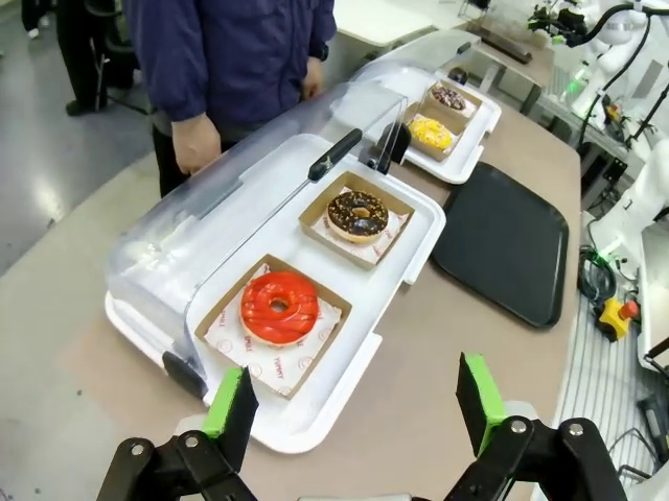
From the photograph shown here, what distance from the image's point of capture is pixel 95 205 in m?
1.490

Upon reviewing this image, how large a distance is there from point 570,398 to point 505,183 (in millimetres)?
475

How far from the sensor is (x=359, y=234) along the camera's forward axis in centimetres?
53.5

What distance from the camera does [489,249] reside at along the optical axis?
624 mm

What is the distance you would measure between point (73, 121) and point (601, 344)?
8.835 ft

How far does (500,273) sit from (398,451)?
0.347 meters

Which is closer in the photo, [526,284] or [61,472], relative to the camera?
[526,284]

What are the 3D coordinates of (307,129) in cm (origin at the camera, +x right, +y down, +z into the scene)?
(-4.6, -18.8, 48.0)

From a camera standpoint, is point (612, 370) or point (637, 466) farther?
point (612, 370)

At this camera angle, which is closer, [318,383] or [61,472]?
[318,383]

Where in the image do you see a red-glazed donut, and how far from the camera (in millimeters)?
(279, 307), 453 millimeters

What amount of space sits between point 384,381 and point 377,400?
2.6cm

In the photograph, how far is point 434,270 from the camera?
57.0cm

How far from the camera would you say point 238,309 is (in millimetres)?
444

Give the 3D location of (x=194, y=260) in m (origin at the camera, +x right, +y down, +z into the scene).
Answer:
(-0.130, -0.009, 0.316)

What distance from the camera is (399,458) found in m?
0.396

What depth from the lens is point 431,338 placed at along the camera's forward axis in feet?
1.637

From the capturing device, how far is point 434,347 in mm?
493
